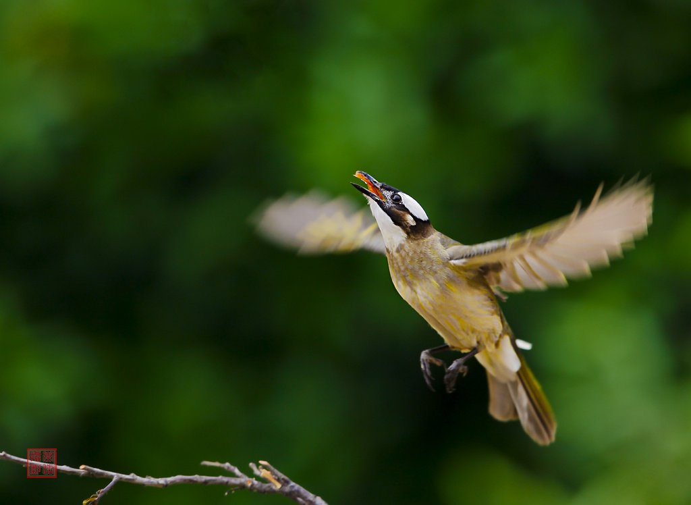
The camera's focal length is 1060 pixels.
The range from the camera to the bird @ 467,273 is 0.591 m.
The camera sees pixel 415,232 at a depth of 0.592 m.
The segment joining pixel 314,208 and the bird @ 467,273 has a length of 0.138 m.
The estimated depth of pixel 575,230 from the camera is 0.512 m.
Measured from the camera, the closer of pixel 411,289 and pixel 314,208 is pixel 411,289.
